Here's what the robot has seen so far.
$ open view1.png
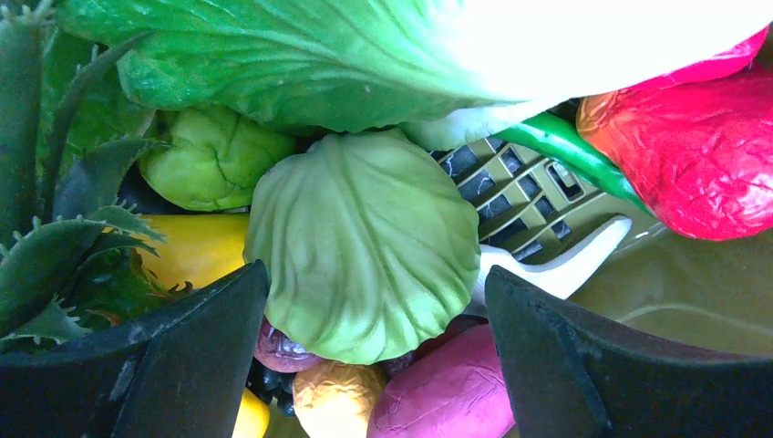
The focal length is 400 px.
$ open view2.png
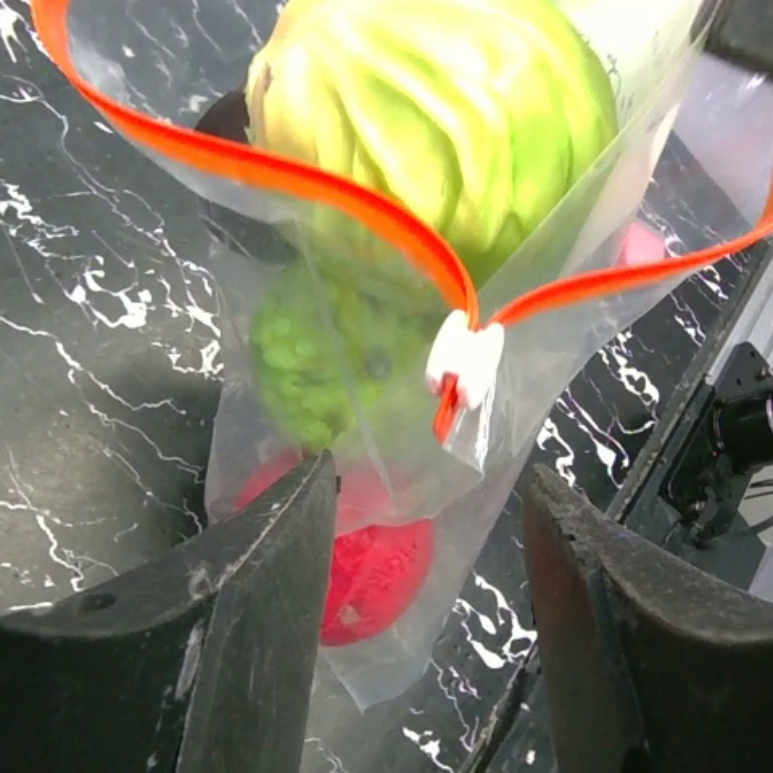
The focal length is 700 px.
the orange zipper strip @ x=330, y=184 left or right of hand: Left.
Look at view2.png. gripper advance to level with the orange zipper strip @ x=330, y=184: 0.03 m.
